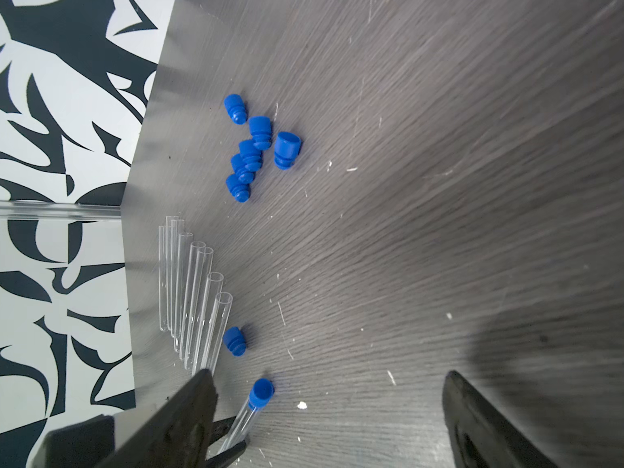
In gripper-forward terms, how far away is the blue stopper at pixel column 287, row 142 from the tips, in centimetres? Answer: 11 centimetres
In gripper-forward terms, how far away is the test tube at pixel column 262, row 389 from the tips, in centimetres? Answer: 7 centimetres
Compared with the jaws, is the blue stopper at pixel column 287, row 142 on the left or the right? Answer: left
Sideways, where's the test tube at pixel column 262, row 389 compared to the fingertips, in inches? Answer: left: 2 inches
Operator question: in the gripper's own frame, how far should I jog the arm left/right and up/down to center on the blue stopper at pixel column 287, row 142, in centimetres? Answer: left: 3 centimetres, up: 6 centimetres
